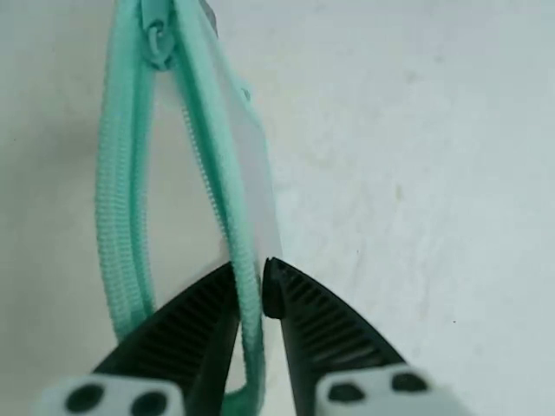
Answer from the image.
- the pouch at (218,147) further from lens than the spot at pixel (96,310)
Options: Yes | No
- No
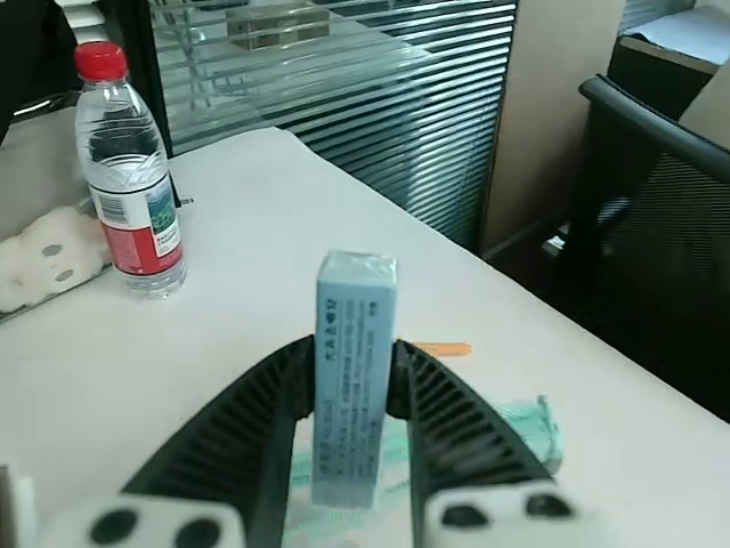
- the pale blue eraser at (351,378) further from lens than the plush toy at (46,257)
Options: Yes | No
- No
